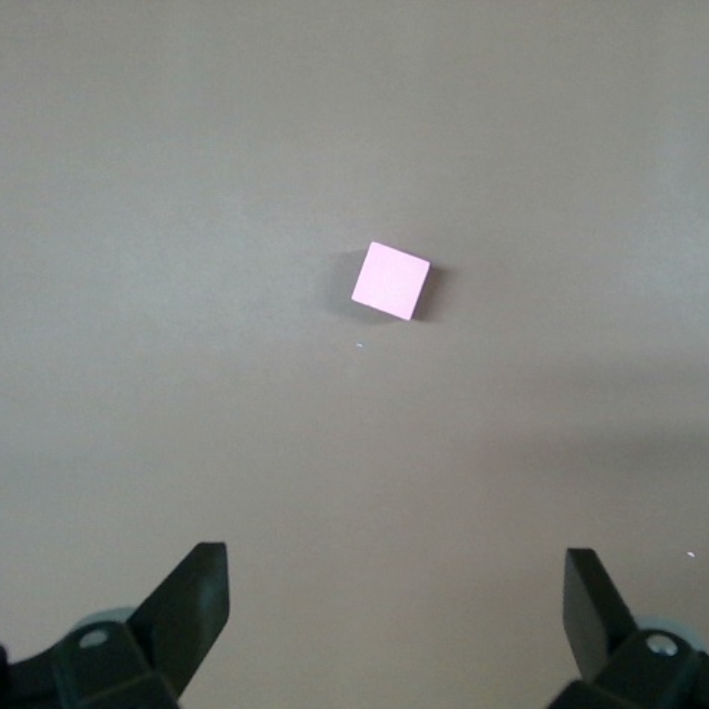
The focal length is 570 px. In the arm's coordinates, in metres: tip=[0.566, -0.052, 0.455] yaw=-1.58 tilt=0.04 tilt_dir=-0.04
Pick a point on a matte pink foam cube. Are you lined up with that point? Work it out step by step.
Matte pink foam cube: at (393, 276)
Where the gripper would land: (424, 399)
Offset right in the picture: about -0.025 m
Offset up in the picture: about 0.127 m
Picture right, in the arm's axes = (cos(yaw), sin(yaw)) = (cos(-1.58), sin(-1.58)) = (-0.009, -1.000)
Picture up, in the arm's axes = (-sin(yaw), cos(yaw)) = (1.000, -0.009)
Move = offset right * picture right + offset up * picture up = -0.025 * (-0.009, -1.000) + 0.127 * (1.000, -0.009) = (0.127, 0.024) m
Target = tip + move = (0.566, -0.052) + (0.127, 0.024) = (0.693, -0.028) m
Length of the move = sqrt(0.127^2 + 0.024^2) = 0.129 m
Lined up (within 0.02 m)? 0.129 >= 0.02, so no
